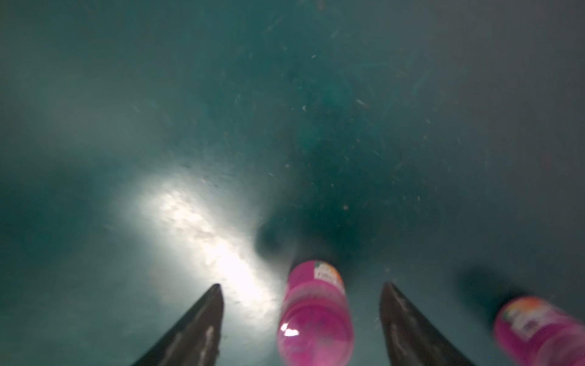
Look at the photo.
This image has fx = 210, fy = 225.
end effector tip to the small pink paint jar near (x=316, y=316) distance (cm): 1.4
